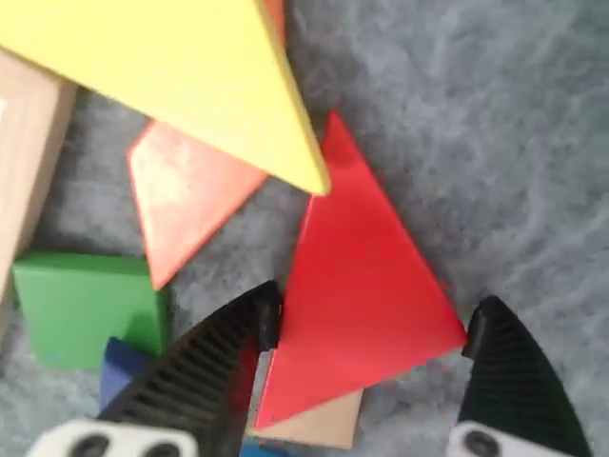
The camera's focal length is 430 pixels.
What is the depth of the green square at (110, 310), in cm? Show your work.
Physical span ~ 3.7 cm
Endpoints: (22, 310), (166, 310)
Span in pixels = 166 - 22 = 144 px
Distance = focal length * physical span / span in pixels = 430 * 3.7 / 144 = 11.0 cm
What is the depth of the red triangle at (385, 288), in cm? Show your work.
Physical span ~ 4.1 cm
Endpoints: (291, 268), (450, 302)
Span in pixels = sqrt((450 - 291)**2 + (302 - 268)**2) = 163 px
Distance = focal length * physical span / span in pixels = 430 * 4.1 / 163 = 10.8 cm
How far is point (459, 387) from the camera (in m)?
0.133
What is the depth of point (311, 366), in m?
0.120
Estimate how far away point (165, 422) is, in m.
0.077
